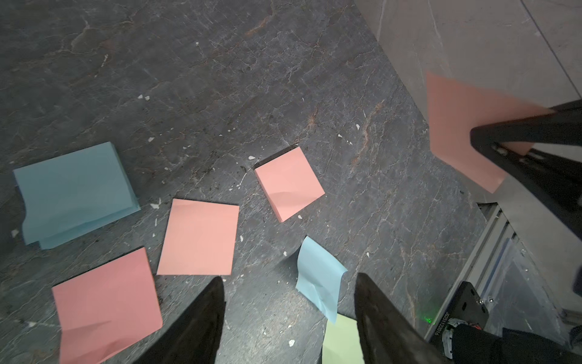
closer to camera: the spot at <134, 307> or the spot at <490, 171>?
the spot at <490, 171>
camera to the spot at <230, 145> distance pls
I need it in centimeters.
approx. 28.0 centimeters
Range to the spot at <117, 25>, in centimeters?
approx. 26.1 centimeters
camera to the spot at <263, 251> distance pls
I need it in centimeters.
approx. 26.3 centimeters
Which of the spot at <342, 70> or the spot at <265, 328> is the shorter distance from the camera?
the spot at <265, 328>
